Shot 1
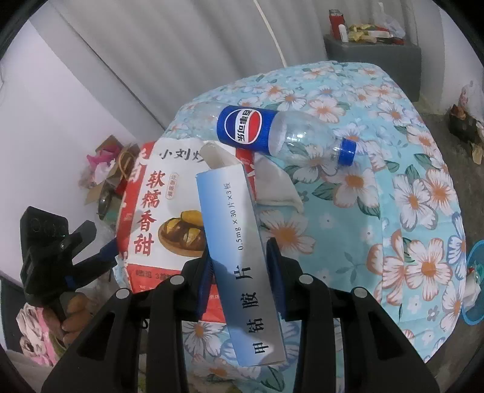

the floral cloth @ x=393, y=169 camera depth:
6.7 in
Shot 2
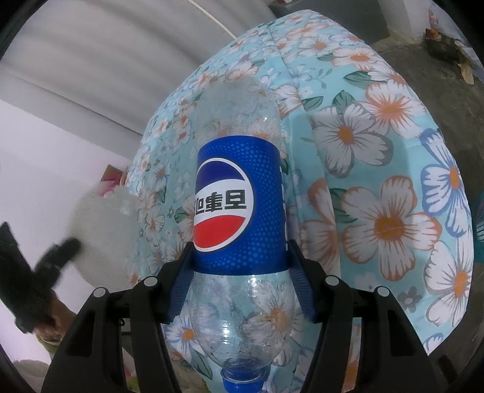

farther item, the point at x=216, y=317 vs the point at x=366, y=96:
the point at x=366, y=96
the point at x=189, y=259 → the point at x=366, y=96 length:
7.5 in
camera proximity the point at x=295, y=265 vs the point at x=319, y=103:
the point at x=295, y=265
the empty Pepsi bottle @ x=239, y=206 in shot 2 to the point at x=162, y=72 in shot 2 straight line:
49.2 in
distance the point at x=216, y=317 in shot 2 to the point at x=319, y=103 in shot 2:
7.5 in
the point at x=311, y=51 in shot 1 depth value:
29.6 in
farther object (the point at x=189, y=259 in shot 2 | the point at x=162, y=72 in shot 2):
the point at x=162, y=72 in shot 2
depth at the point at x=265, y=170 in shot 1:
9.0 in
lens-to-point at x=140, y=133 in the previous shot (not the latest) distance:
46.1 in
